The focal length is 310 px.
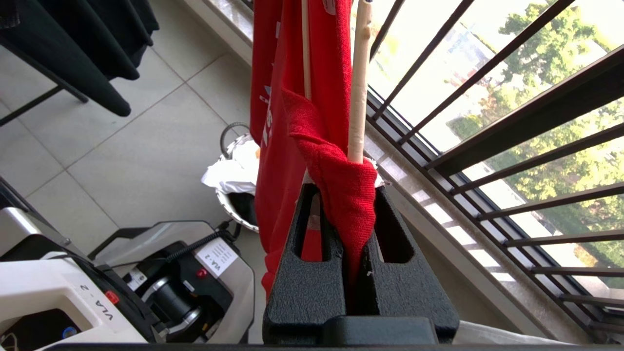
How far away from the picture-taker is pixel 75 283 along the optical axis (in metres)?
0.389

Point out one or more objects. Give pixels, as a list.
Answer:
- laundry basket [234, 204]
